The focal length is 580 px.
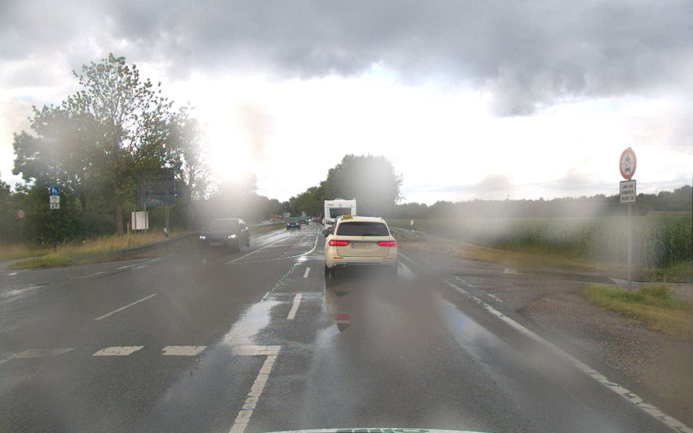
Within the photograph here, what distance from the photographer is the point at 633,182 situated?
11597mm

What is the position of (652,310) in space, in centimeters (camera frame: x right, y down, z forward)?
(506, 157, 983)

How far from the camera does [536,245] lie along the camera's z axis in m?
31.6

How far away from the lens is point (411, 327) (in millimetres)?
7939

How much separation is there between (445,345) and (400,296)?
13.4ft

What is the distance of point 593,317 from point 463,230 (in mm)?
41256

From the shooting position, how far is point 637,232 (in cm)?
2291

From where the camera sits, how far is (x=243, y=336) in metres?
7.29

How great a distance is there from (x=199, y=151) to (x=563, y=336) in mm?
52477

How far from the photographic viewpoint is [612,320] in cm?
902

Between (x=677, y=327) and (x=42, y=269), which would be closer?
(x=677, y=327)

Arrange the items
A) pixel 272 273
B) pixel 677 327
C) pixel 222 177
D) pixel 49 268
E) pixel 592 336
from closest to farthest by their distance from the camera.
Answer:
pixel 592 336, pixel 677 327, pixel 272 273, pixel 49 268, pixel 222 177

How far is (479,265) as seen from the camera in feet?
62.1

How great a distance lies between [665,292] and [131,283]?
12181 mm

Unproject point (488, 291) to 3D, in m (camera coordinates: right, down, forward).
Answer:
(2.73, 1.49, 11.67)

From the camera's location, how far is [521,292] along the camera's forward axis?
11.8 metres

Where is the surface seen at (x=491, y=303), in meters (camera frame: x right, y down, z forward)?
(2.39, 1.48, 10.03)

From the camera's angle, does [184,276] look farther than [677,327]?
Yes

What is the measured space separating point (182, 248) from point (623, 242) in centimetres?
1996

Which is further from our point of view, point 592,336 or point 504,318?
point 504,318

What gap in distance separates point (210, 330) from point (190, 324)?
1.87ft

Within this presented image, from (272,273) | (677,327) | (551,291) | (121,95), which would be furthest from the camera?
(121,95)

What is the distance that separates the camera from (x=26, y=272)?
24.4m
